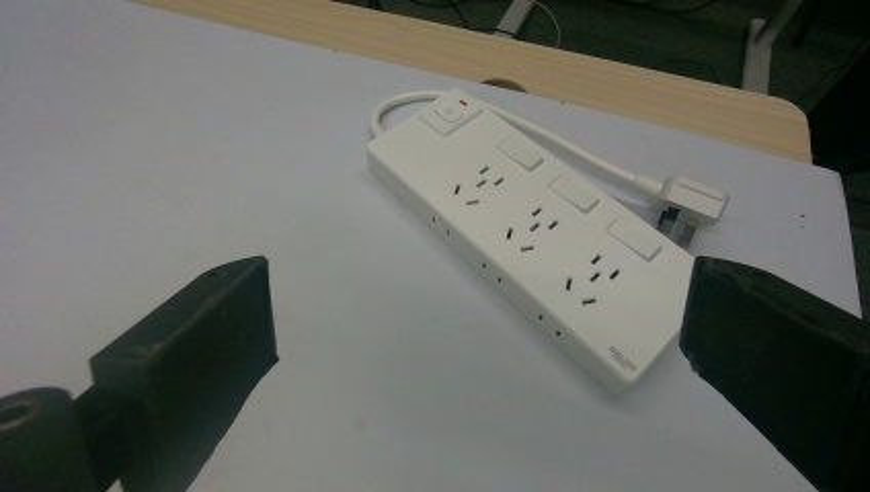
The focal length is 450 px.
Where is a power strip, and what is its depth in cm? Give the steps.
Pixel: (534, 224)
Opposite edges: (419, 110), (670, 343)
Span in pixels = sqrt((670 - 419)^2 + (343 - 110)^2) = 342 px
Physical span ≈ 21.0 cm
Distance = focal length * physical span / span in pixels = 450 * 21.0 / 342 = 27.6 cm
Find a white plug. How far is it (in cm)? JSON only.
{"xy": [692, 193], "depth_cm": 26.0}
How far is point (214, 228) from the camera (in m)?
0.294
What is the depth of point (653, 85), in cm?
39.4
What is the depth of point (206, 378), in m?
0.071
